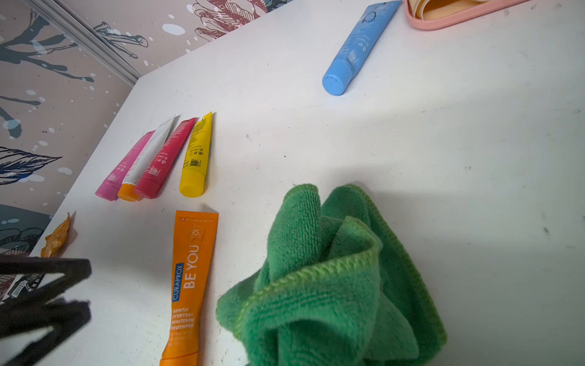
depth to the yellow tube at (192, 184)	236 millimeters
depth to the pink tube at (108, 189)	361 millimeters
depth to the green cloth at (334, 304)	61 millimeters
